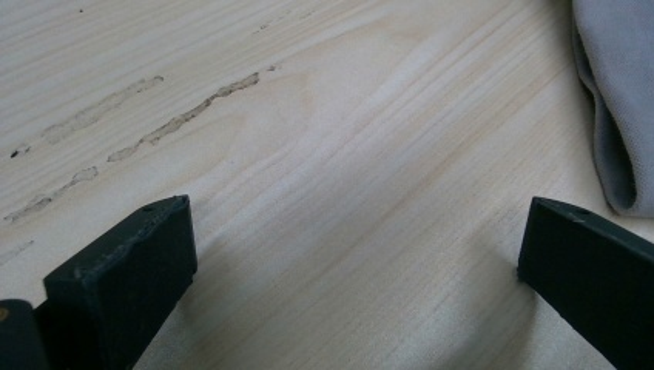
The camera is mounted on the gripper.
Operator: What's the as-the-crow-flies distance from the point at <358, 205> to the point at <471, 178>? Use meters. No need to be exact.
Robot: 0.04
Operator: The point at <489, 190> — depth? Use meters. No need to be exact.
Robot: 0.11
Operator: The point at <358, 205> and the point at <585, 68>: how much farther off is the second one? Use meters. No need to be exact.
Robot: 0.02
Operator: Find the real distance, not the image one, between the point at <398, 313> and the point at <489, 190>. Use meters. No need to be exact.
Robot: 0.05
Operator: Is the camera more than 0.2 m away from the point at <471, 178>?
Robot: No.
Operator: What's the depth of the point at <80, 247> in this frame? Use meters. No need to be exact.
Robot: 0.11
Operator: how far is it the point at <585, 68> to the point at <327, 191>
Use meters. No need to be exact.
Robot: 0.11
